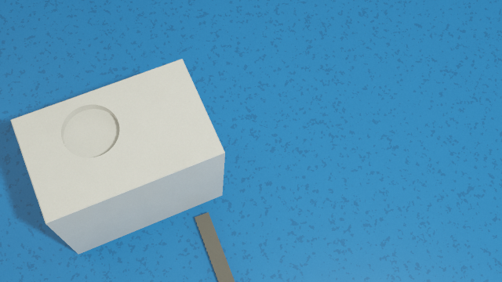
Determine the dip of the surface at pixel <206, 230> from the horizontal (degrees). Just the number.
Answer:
0
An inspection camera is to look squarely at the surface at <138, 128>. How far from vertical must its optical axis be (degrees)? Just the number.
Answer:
0
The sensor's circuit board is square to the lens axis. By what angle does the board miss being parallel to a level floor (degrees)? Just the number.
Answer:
21
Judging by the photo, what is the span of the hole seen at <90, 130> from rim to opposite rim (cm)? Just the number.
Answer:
2.7
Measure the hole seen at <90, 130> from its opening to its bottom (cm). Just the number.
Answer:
0.5
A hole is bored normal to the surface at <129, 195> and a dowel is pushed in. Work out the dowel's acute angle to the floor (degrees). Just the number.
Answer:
0
